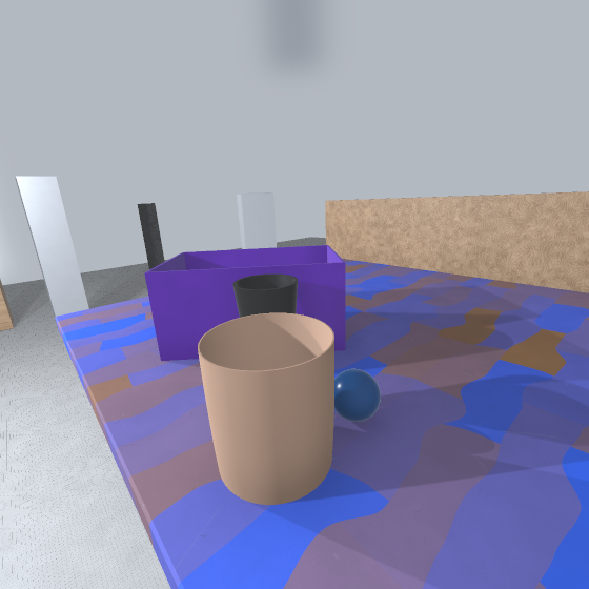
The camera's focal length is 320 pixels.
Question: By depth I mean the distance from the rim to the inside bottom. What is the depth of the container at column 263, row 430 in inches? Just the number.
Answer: 3

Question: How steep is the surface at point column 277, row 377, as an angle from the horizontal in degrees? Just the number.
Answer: 90

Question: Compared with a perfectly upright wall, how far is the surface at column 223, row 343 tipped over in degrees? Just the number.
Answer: 0

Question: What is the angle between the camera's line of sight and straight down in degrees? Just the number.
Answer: 73

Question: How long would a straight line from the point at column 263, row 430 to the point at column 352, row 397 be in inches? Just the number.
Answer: 4

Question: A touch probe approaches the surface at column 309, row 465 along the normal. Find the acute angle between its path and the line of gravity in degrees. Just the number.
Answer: 88

